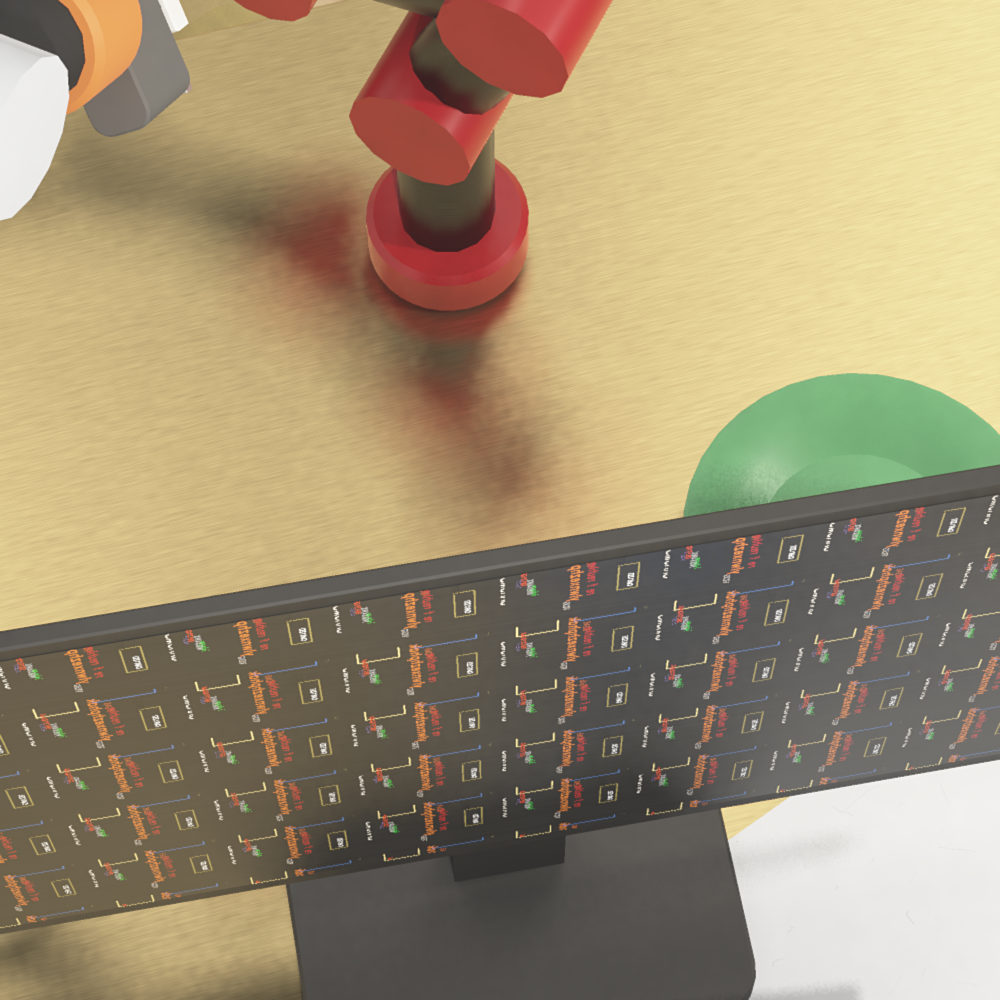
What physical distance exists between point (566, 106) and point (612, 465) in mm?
226

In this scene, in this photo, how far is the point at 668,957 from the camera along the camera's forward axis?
1.38 m

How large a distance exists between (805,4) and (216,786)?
26.34 inches

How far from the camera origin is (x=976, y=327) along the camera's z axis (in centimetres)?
153.7

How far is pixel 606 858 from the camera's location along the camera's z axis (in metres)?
1.40

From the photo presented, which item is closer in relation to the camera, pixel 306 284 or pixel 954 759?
pixel 954 759

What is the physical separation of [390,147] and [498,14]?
0.17 meters

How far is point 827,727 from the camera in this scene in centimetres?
125.5

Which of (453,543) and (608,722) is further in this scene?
(453,543)

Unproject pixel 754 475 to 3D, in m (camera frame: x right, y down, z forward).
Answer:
(0.134, -0.013, 1.489)

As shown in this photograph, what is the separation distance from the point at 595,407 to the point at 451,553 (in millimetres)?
115

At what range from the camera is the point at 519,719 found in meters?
1.18

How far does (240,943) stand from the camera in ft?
4.57

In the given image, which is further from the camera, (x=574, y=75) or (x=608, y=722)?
(x=574, y=75)

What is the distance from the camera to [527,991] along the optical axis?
137.3 cm

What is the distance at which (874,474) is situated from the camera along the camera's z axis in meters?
1.50

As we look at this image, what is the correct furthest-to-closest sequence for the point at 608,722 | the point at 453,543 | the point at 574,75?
the point at 574,75 → the point at 453,543 → the point at 608,722

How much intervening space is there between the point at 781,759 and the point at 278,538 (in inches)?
13.07

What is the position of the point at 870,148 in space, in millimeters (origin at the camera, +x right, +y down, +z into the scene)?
(208, -197, 1585)

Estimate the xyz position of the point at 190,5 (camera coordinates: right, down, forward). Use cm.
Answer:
(-27.3, -43.6, 249.3)

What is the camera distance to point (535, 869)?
4.589ft

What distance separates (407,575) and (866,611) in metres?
0.21

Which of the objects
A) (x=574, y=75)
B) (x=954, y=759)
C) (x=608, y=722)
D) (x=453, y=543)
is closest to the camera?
(x=608, y=722)
